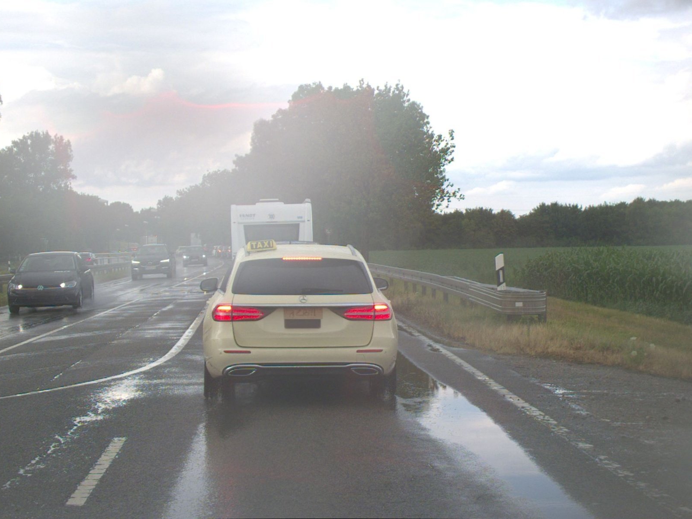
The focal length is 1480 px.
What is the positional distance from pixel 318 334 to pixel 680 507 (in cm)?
514

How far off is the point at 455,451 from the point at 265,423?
2594 mm

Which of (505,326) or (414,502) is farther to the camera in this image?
(505,326)

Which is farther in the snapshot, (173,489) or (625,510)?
(173,489)

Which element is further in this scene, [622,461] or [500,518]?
[622,461]

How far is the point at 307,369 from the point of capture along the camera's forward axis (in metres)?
13.1

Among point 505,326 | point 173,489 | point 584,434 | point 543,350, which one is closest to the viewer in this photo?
point 173,489

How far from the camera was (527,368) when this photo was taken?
17.3 metres

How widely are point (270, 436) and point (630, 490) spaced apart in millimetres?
3372

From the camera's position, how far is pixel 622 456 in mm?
10463

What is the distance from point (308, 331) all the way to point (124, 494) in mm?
4402

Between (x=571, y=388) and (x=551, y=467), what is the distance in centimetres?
535

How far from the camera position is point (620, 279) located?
47.2 m

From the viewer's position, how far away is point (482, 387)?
15128mm

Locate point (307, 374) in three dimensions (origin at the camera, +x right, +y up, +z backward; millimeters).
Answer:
(-337, -1004, -13058)

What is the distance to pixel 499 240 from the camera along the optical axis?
22.5 meters

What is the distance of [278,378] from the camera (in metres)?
13.1

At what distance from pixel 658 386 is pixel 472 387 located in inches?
83.7

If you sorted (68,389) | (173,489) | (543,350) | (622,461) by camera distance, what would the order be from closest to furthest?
(173,489) → (622,461) → (68,389) → (543,350)

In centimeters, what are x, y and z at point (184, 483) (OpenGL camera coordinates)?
(-102, -140, -932)

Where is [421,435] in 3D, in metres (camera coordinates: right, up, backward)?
(0.59, -1.37, -11.57)

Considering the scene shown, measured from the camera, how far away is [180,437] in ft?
37.5

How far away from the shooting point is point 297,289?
13.1 meters
